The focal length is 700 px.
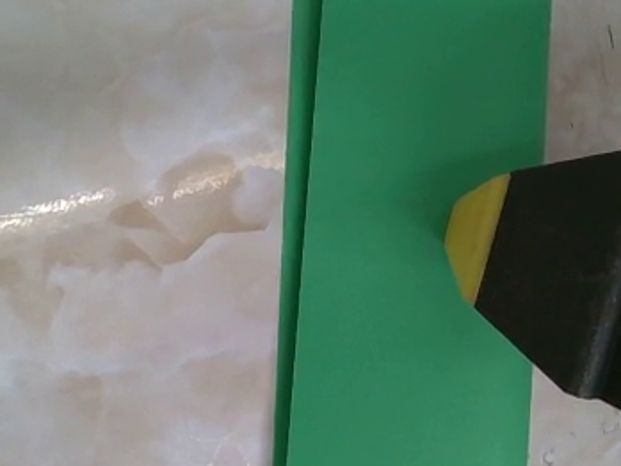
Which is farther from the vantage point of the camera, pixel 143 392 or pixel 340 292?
pixel 340 292

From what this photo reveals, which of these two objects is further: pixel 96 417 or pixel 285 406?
pixel 285 406

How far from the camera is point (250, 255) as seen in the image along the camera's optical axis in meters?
0.211

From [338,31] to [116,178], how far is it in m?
0.084

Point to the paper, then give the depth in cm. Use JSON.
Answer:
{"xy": [406, 239], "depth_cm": 22.6}

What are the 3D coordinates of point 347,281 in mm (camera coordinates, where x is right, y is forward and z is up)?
(12, 221, -15)

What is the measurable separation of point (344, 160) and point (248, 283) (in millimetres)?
49

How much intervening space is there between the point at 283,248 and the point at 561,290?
0.281 feet

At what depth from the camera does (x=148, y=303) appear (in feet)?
0.641

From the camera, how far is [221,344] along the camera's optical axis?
20.6 centimetres

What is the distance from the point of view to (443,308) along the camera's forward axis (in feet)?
0.750

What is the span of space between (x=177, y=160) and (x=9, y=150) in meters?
0.044

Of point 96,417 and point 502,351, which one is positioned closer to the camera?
point 96,417

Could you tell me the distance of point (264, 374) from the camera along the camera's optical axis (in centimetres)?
21.4

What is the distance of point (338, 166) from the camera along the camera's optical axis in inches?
8.69

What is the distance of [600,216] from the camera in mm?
160

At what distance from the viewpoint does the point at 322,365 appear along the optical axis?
219 millimetres

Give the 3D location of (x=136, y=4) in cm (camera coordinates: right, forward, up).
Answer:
(-4.7, 19.2, 6.2)
